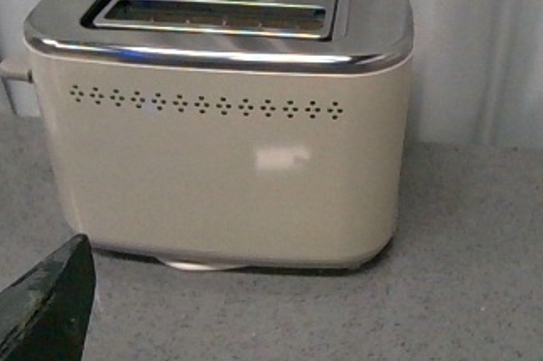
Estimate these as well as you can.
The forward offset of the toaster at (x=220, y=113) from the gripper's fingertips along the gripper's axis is 0.27 metres.
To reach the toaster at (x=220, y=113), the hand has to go left.
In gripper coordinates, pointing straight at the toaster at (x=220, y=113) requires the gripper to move down.
